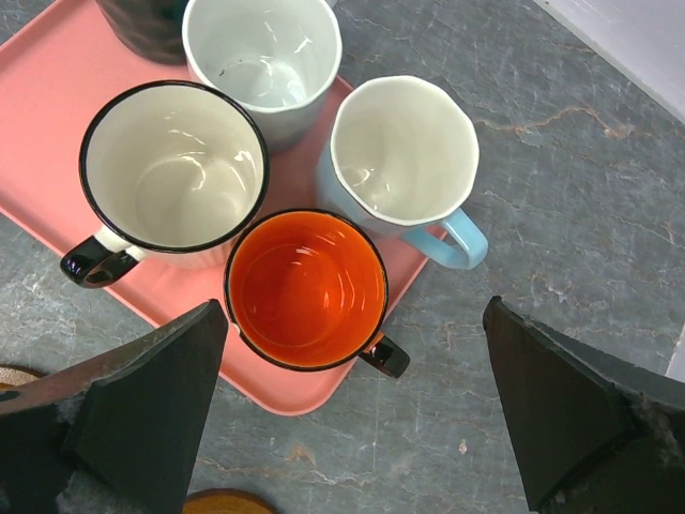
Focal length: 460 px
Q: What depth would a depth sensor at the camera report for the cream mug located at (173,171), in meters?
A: 0.322
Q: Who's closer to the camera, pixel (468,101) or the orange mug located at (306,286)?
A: orange mug located at (306,286)
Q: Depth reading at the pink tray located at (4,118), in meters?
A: 0.304
